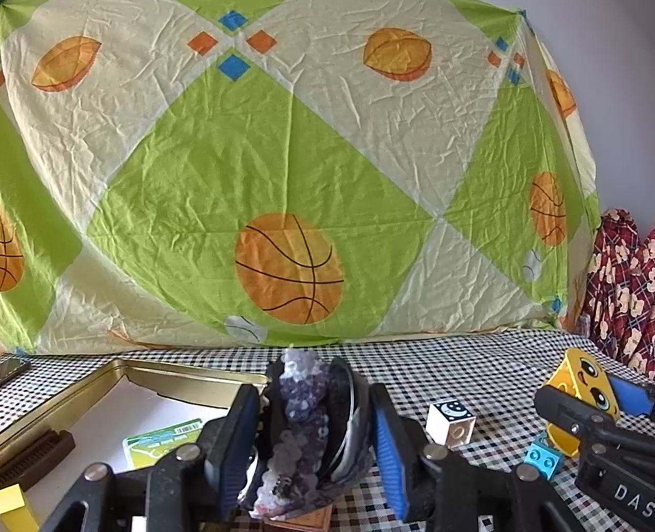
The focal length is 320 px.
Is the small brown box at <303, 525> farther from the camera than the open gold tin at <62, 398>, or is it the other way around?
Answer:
The open gold tin.
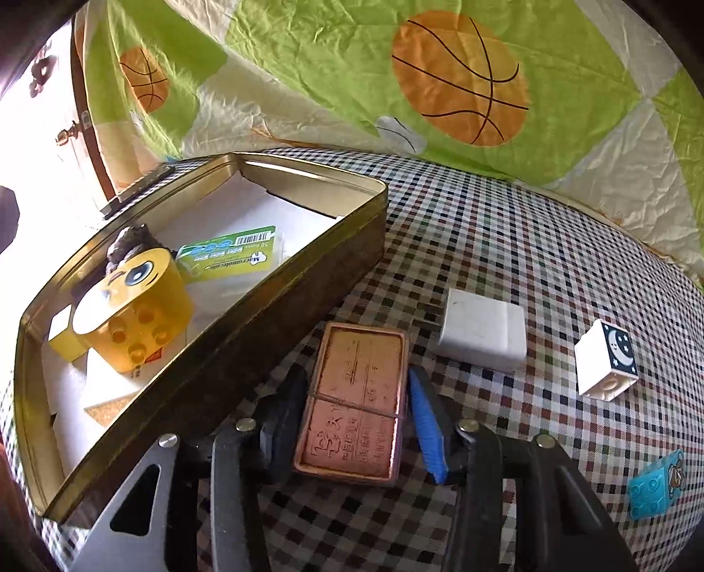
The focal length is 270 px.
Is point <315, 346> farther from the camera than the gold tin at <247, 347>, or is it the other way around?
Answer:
Point <315, 346>.
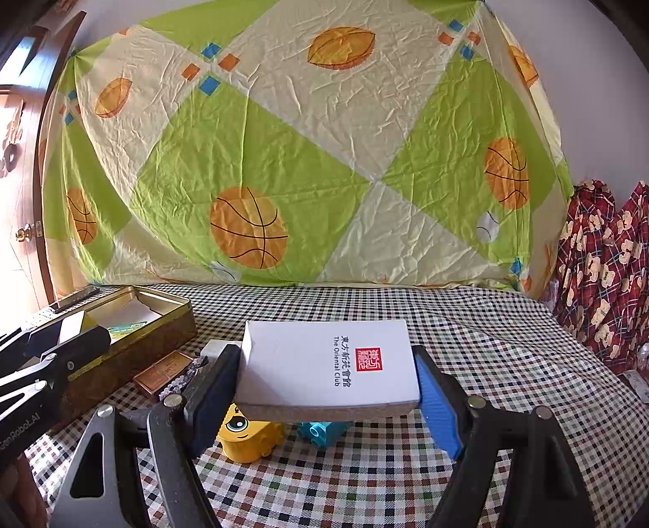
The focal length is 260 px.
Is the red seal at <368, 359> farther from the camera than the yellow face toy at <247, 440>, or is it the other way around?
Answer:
The yellow face toy.
